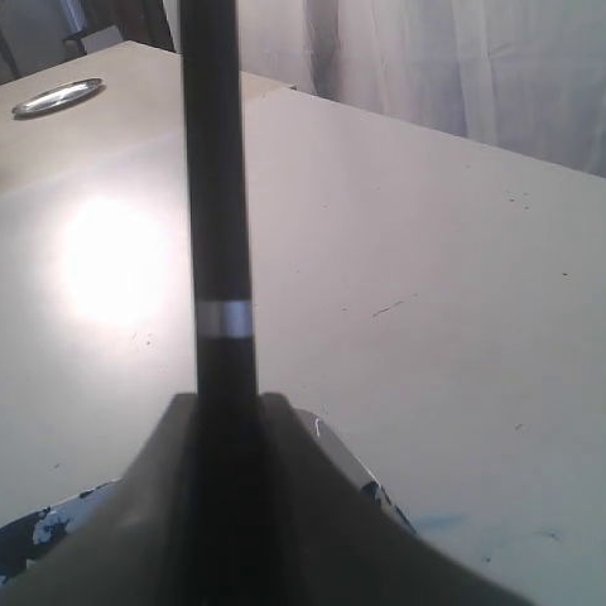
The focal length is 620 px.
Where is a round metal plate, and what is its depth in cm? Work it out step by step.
Position in the image: (71, 94)
Edges: (14, 114), (102, 82)
Apparent size = sqrt((102 - 14)**2 + (114 - 82)**2) = 94 px
Real size ~ 23.9 cm
Distance from the camera = focal length * real size / apparent size = 620 * 23.9 / 94 = 157.6 cm
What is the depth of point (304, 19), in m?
1.217
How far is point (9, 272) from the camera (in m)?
0.765
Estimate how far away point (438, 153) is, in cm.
71.6
